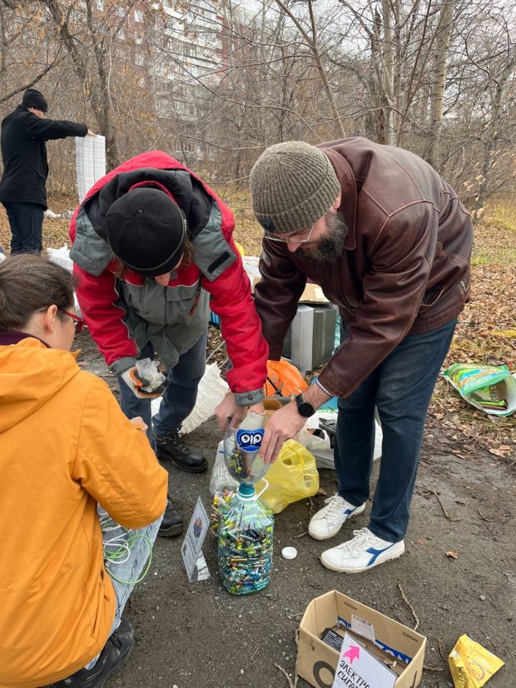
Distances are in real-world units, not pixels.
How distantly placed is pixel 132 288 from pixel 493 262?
909cm

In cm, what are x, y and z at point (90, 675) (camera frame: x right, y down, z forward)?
(-55, 109, 159)

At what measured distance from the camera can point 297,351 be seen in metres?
4.16

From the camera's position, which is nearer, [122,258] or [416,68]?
[122,258]

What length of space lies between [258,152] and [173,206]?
301 inches

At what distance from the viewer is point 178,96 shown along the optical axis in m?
8.48

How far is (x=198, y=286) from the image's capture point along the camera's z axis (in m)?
2.07

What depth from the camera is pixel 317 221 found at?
5.18 ft

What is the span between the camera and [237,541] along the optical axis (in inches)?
77.3

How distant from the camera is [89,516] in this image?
1.39 m

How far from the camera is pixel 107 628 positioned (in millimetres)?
1418

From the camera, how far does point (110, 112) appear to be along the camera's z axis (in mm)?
7523

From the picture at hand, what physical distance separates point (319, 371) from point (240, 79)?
3.85 meters

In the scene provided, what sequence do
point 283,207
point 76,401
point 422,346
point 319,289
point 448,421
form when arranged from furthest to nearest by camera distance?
point 319,289 → point 448,421 → point 422,346 → point 283,207 → point 76,401

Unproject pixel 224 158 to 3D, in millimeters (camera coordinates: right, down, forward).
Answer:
(-543, -2984, 7797)

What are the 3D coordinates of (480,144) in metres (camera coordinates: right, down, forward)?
(3.21, -2.88, 6.98)

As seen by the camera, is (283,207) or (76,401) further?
(283,207)

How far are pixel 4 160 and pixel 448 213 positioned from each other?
5823mm

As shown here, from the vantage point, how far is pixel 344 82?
5812 millimetres

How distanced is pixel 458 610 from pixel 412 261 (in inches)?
59.2

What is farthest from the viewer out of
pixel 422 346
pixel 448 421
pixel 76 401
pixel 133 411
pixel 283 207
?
pixel 448 421

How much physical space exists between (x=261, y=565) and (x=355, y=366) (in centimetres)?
97

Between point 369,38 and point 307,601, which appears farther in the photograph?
point 369,38
